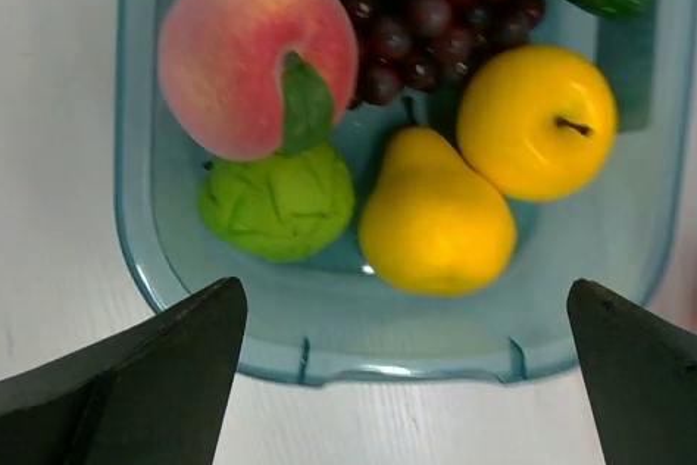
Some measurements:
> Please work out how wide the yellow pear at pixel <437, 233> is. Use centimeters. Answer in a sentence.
The real-world width of the yellow pear at pixel <437, 233> is close to 8 centimeters.
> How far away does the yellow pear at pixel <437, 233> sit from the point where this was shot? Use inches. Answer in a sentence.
Looking through the camera, the yellow pear at pixel <437, 233> is about 10 inches away.
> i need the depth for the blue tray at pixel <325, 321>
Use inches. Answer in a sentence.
Seen from the camera, the blue tray at pixel <325, 321> lies at a depth of 11 inches.
